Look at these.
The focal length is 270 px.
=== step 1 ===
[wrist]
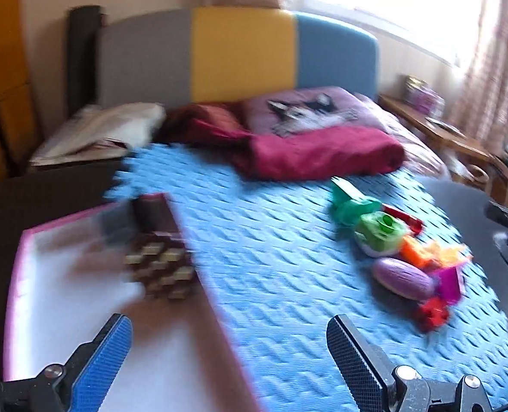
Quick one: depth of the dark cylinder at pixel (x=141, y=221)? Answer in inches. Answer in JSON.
{"result_in": 9.8}

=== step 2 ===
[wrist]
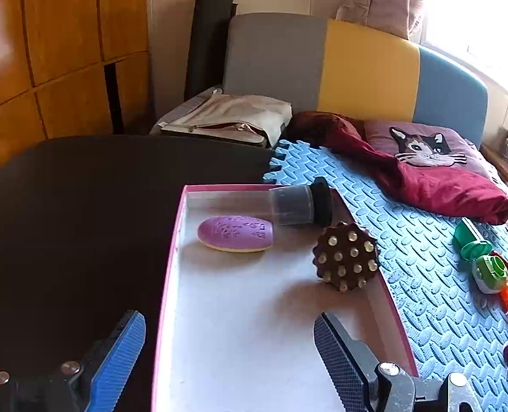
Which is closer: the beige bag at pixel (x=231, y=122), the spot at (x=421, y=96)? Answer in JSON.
{"result": "beige bag at pixel (x=231, y=122)"}

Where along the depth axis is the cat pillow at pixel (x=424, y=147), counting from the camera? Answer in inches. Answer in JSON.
{"result_in": 27.7}

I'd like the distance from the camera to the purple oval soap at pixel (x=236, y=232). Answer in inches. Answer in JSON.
{"result_in": 9.8}

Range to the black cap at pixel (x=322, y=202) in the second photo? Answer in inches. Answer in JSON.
{"result_in": 10.8}

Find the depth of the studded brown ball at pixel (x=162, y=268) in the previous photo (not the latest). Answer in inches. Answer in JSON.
{"result_in": 7.7}

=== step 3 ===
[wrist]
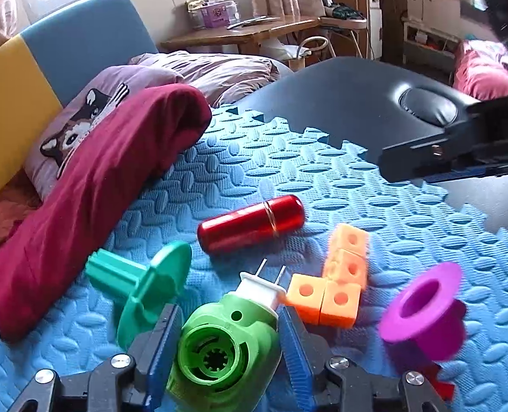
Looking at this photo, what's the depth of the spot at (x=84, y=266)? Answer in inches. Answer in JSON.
{"result_in": 7.4}

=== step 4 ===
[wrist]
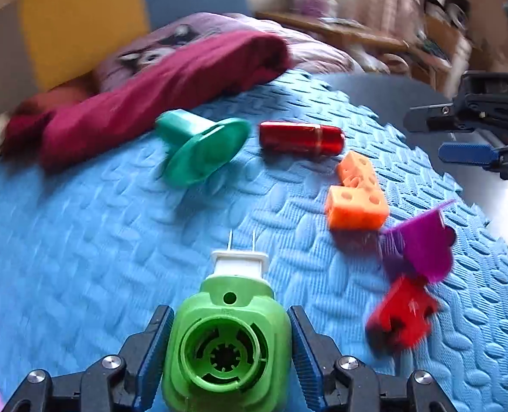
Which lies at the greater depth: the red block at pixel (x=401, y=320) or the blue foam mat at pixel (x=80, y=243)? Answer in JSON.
{"result": "blue foam mat"}

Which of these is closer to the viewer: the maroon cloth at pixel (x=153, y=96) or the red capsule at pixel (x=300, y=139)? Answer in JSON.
{"result": "red capsule"}

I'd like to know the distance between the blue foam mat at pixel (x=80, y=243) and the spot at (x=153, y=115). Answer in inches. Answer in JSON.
{"result_in": 5.7}

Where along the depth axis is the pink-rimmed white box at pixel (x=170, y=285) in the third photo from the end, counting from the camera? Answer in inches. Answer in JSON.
{"result_in": 7.8}

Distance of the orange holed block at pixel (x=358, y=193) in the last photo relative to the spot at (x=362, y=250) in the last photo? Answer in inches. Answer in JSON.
{"result_in": 1.5}

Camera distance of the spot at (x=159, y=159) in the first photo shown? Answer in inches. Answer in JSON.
{"result_in": 16.9}

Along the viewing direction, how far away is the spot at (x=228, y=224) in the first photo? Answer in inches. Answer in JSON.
{"result_in": 12.4}

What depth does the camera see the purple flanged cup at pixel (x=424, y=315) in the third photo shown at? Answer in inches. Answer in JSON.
{"result_in": 3.8}

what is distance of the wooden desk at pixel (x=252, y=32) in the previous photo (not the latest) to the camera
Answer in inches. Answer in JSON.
{"result_in": 30.2}

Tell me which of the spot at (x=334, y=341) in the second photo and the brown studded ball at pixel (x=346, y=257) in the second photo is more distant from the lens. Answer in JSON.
{"result": "brown studded ball at pixel (x=346, y=257) in the second photo"}

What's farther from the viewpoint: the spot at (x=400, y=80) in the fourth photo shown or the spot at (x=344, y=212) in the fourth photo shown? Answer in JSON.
{"result": "spot at (x=400, y=80) in the fourth photo shown"}

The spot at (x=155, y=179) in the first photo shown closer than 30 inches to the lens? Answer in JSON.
{"result": true}

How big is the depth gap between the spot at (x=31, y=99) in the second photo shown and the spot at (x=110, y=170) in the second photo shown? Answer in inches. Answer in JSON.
{"result_in": 6.2}

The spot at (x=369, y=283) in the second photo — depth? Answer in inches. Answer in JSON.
{"result_in": 9.1}

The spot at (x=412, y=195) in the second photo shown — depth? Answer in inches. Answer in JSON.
{"result_in": 14.5}

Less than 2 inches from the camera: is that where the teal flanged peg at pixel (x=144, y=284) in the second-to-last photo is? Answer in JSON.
{"result": false}

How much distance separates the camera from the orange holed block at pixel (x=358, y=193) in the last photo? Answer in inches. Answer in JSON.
{"result_in": 6.6}

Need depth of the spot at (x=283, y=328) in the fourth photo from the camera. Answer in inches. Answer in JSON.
{"result_in": 3.6}

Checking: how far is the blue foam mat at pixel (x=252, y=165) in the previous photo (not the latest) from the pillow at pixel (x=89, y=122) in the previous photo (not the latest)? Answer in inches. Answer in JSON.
{"result_in": 17.8}

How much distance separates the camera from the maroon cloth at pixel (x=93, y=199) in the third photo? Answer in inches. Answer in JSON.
{"result_in": 7.8}

